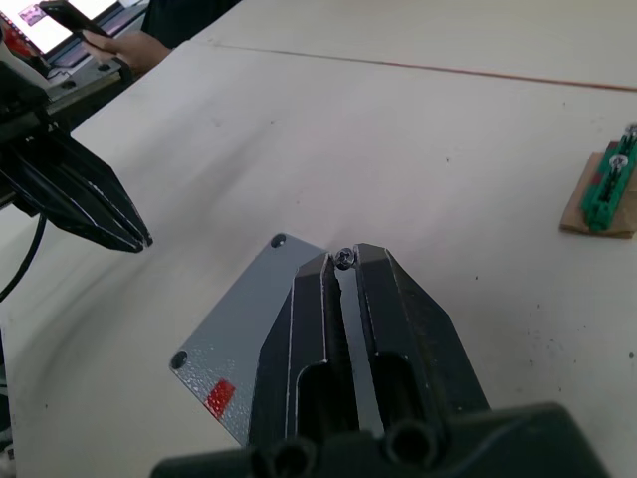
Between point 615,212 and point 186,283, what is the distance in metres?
0.235

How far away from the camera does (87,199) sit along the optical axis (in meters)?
0.186

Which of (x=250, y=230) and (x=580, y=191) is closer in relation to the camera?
(x=580, y=191)

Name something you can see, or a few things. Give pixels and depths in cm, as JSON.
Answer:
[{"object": "small screw", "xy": [344, 259], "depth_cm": 11.5}]

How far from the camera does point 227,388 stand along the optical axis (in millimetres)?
115

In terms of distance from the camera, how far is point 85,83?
0.201 metres

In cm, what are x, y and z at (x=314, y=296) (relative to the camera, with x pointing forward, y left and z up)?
(8.0, 0.1, -1.2)

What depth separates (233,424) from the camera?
10.6 cm

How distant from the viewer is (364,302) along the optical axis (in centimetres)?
7.6

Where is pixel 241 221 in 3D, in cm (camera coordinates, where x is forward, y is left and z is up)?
(27.4, 5.5, 1.2)

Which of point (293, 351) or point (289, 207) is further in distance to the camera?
point (289, 207)

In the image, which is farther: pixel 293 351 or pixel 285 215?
pixel 285 215

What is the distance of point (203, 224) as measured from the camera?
285 millimetres

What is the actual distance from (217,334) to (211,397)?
0.021m

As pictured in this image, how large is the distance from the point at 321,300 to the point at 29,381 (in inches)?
9.84

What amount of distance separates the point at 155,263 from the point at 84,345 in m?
0.067

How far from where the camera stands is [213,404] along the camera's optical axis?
0.369 feet

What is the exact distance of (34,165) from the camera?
0.175 metres
